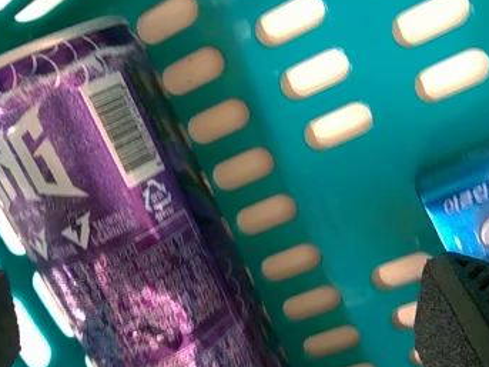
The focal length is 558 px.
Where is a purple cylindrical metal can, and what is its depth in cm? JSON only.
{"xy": [136, 270], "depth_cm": 14.7}
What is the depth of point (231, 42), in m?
0.172
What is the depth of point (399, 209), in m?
0.184
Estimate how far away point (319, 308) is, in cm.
20.3
